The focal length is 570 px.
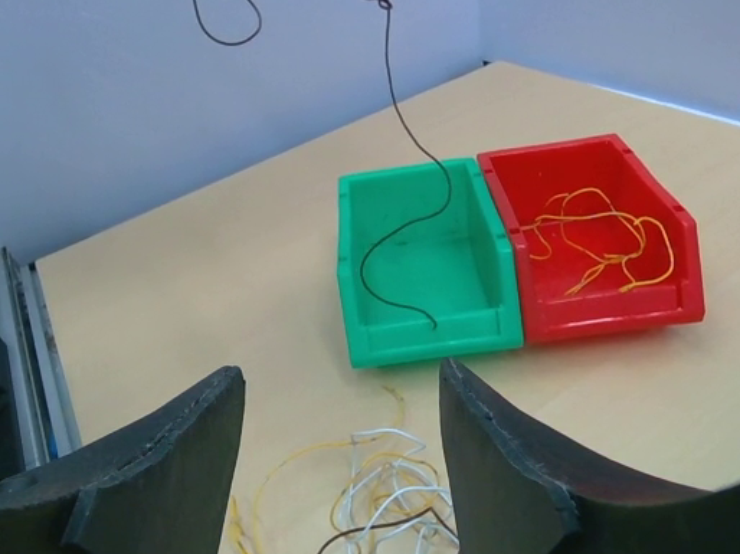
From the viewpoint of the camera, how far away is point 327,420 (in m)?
0.396

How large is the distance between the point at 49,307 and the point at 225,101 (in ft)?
1.088

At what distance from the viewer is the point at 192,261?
0.587m

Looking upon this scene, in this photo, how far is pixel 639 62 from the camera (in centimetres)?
68.8

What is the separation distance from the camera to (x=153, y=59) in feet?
2.165

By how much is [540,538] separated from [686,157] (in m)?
0.616

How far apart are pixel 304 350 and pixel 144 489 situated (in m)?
0.379

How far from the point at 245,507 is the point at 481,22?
2.587 ft

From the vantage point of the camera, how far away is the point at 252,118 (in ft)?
2.481

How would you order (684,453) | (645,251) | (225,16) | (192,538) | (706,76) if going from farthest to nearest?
(225,16) > (706,76) > (645,251) > (684,453) > (192,538)

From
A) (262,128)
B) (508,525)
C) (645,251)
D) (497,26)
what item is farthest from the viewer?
(497,26)

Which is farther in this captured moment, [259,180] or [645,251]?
[259,180]

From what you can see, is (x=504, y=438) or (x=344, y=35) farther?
(x=344, y=35)

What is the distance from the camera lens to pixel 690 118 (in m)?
0.641

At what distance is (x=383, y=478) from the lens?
13.93 inches

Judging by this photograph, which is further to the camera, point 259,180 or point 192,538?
point 259,180

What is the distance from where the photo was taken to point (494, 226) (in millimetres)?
408

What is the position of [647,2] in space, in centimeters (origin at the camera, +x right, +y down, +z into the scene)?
(30.9, -30.6, 64.8)

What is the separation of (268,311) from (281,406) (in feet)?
0.369

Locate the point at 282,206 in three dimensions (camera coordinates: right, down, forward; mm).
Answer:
(-98, -79, 642)

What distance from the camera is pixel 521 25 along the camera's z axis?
2.679ft

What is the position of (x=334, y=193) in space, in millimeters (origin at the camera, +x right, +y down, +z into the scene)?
(-40, -93, 646)

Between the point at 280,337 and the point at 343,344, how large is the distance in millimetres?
57
